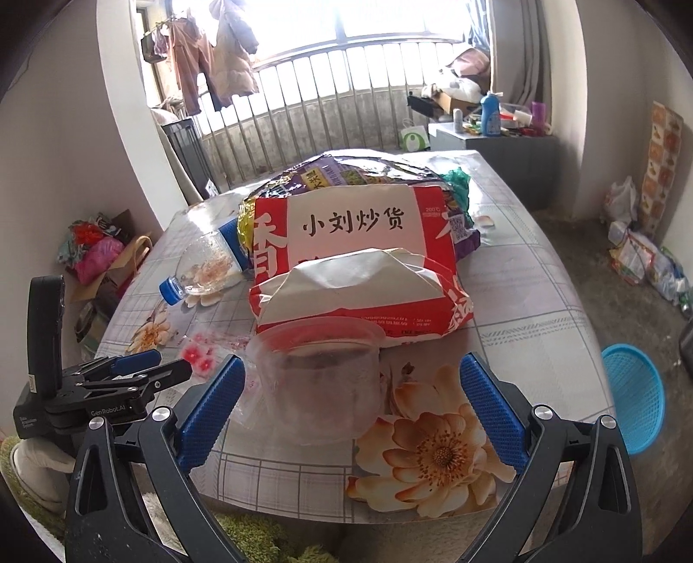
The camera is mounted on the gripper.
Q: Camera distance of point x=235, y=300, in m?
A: 0.276 meters.
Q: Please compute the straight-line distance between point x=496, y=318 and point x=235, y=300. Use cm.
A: 26.4 centimeters.
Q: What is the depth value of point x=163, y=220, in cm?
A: 102.8 centimeters.
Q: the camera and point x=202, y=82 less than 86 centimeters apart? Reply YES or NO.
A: NO.
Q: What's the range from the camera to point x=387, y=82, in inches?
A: 66.5 inches.
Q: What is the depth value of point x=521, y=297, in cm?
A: 20.9 centimeters.
